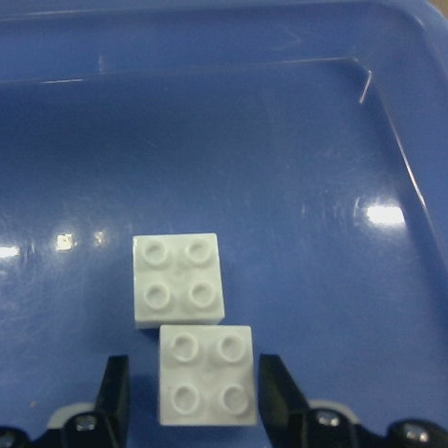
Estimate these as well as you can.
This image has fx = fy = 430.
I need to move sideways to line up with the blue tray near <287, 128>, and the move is 4.8 centimetres to the right.
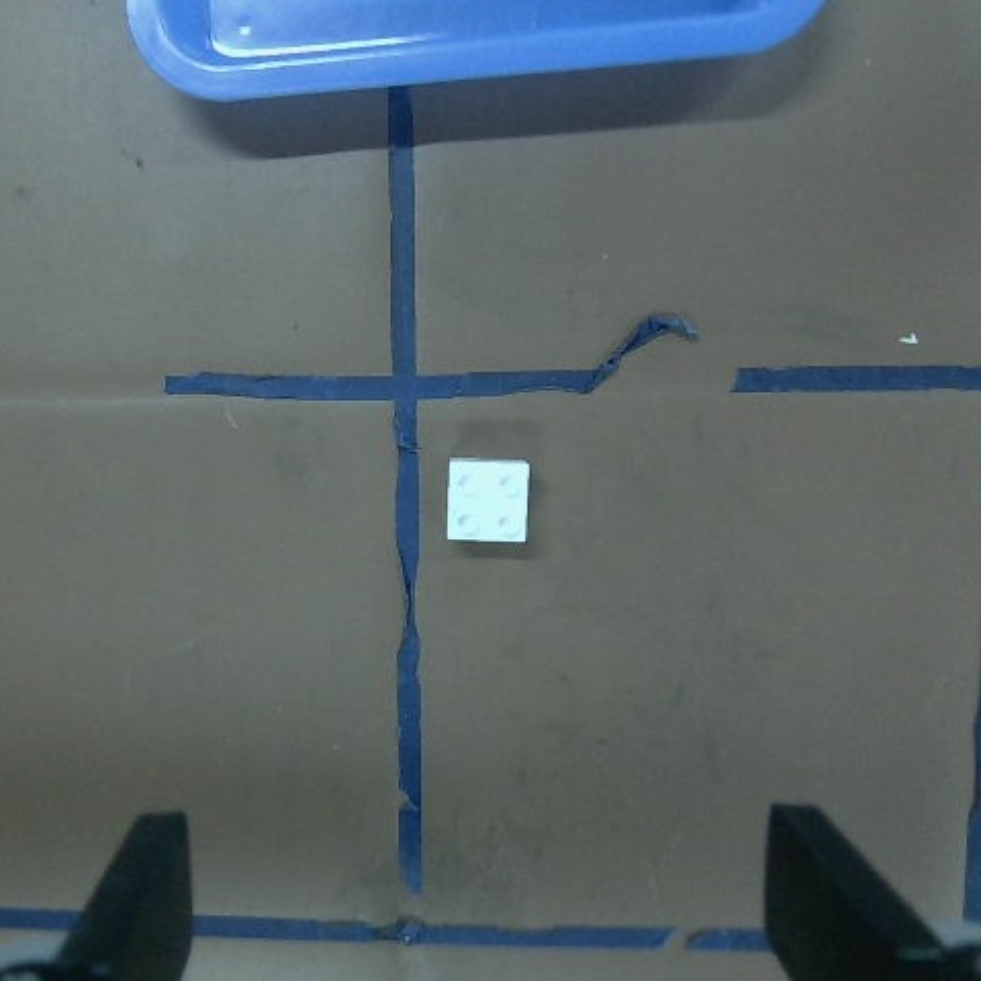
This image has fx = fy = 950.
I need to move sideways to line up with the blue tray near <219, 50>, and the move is 8.7 centimetres to the left.
